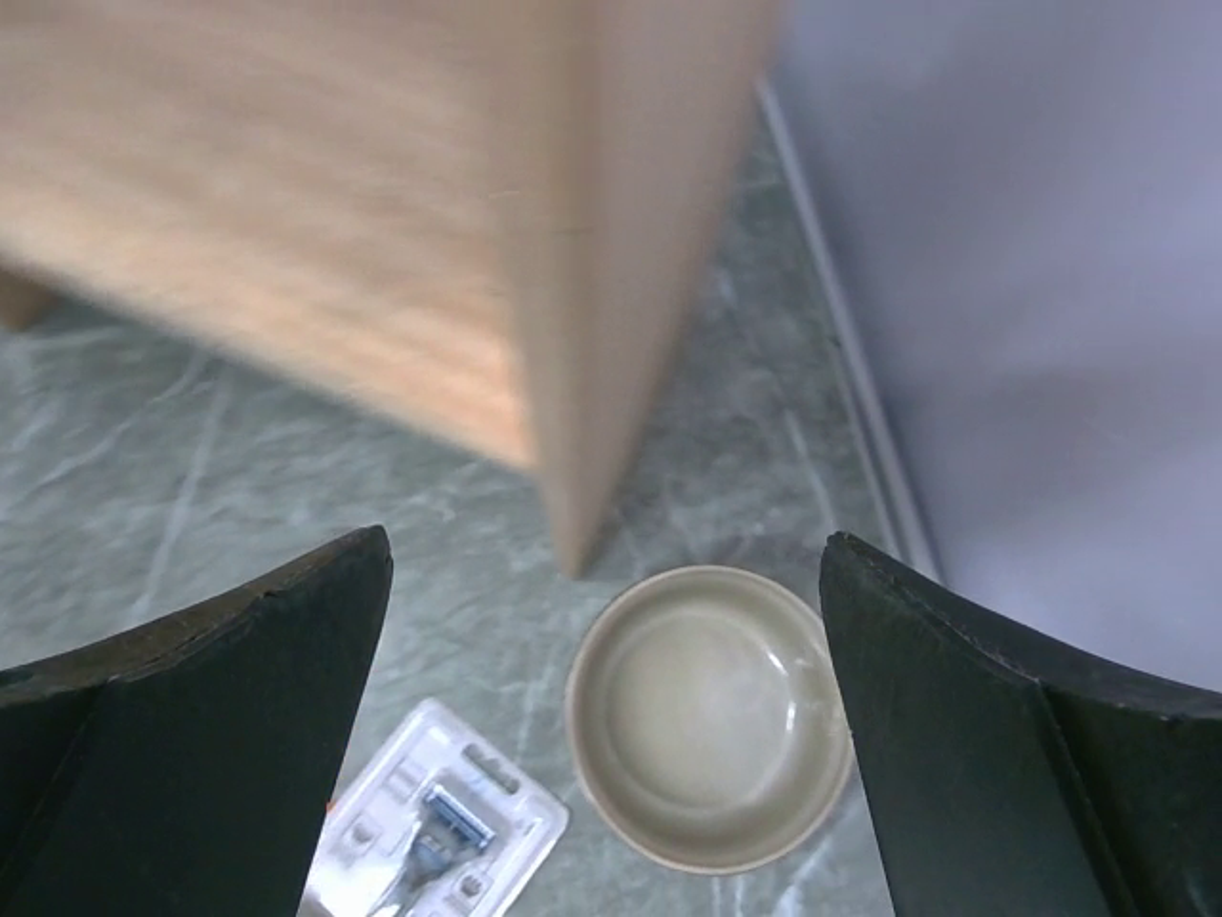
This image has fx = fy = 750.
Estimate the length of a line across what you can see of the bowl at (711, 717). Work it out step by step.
Real size ≈ 14.5 cm
Opposite edges: (667, 572), (744, 870)
Apparent size = √((744 - 667)² + (870 - 572)²) = 308 px
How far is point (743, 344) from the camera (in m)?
0.494
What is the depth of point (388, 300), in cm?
25.4
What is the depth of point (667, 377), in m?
0.485
